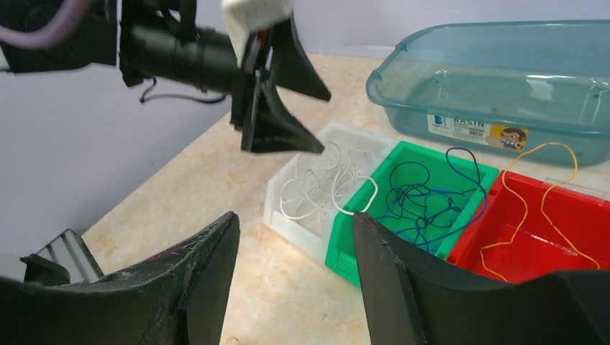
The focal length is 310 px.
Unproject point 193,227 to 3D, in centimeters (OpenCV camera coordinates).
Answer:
(-19.0, 9.0, 52.9)

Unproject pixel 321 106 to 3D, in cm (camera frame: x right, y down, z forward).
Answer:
(3.4, -14.4, 66.3)

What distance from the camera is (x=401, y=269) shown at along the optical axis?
81mm

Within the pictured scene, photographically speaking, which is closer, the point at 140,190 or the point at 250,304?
the point at 250,304

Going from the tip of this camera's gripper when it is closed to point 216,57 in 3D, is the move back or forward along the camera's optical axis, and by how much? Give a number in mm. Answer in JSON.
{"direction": "forward", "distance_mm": 99}

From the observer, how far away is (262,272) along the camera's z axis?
42.7cm

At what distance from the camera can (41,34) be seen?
0.220 metres

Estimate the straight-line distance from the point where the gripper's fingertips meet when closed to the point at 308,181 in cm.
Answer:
31.7

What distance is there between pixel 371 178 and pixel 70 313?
351 mm

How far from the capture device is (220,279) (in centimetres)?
11.3

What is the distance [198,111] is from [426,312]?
0.786m

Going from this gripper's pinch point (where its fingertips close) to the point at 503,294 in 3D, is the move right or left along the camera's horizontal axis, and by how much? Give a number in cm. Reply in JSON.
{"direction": "right", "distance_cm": 3.2}

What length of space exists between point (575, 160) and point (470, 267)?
0.201 m

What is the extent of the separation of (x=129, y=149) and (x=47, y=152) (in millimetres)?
142

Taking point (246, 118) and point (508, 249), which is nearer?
point (246, 118)

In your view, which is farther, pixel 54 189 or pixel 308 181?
pixel 54 189

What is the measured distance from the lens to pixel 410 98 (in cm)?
58.6

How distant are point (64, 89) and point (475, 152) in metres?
0.716

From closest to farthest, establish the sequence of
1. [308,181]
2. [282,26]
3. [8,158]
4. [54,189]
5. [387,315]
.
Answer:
1. [387,315]
2. [282,26]
3. [308,181]
4. [8,158]
5. [54,189]

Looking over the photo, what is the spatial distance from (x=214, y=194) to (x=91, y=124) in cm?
29.7

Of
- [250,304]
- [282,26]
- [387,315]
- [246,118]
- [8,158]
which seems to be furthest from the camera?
[8,158]

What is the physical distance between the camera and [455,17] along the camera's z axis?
0.593 metres

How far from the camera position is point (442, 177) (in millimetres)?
371

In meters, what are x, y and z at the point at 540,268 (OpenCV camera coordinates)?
(0.244, 0.097, 0.319)

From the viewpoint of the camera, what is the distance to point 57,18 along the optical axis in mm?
220

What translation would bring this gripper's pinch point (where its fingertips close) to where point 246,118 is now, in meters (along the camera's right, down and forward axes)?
(-0.048, -0.070, 0.127)

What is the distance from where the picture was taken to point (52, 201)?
1.991 feet
